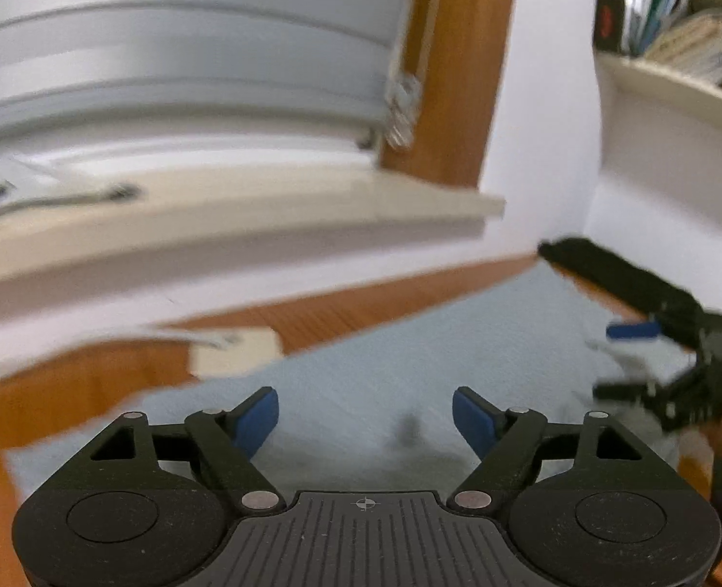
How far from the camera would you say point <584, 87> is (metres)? About 0.536 m.
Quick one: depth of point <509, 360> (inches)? 12.0 in from the camera.
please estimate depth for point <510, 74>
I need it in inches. That's 15.8 in.
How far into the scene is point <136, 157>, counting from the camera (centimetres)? Looks like 27.8 cm.
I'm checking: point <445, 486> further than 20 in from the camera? no
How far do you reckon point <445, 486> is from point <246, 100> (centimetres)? Just about 35.6 cm.
